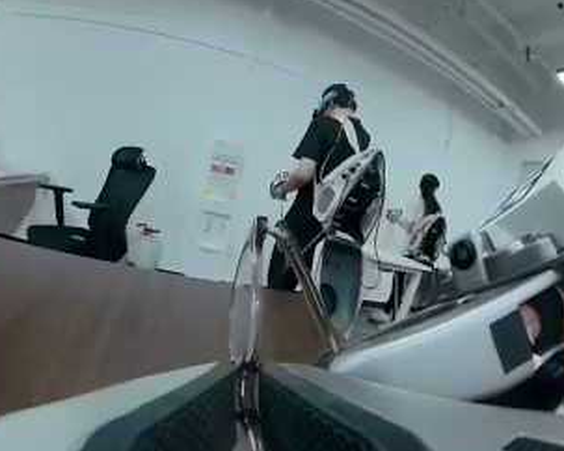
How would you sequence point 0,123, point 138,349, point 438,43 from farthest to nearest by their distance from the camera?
point 438,43 > point 0,123 > point 138,349

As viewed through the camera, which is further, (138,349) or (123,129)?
(123,129)

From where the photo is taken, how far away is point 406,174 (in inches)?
119.06

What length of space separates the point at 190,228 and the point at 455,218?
3178 mm

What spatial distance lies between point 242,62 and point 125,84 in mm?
1037

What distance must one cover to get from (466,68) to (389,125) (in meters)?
1.003

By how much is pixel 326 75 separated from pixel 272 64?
1.806 feet

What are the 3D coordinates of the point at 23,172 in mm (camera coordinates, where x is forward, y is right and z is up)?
(1578, -1920, 405)

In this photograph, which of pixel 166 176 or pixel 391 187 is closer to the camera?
pixel 166 176

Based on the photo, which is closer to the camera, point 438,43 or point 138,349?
point 138,349

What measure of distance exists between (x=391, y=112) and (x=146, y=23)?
256.3cm

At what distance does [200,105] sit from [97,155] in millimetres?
964

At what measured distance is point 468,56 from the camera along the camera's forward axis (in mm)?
2821

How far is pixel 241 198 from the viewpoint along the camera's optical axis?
244.3cm

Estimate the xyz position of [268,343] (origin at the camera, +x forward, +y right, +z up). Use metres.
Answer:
(0.490, -0.021, -0.215)

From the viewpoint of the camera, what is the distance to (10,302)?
32.2cm

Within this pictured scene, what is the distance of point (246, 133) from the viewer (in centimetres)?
238.0

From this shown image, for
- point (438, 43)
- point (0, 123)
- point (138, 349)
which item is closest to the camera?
point (138, 349)

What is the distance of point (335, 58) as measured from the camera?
257.7cm

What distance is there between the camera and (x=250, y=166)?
2.431 meters

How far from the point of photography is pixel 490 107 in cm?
288.7

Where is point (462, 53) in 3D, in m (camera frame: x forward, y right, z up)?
(2.788, 2.175, 1.995)

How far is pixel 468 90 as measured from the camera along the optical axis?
2721 millimetres
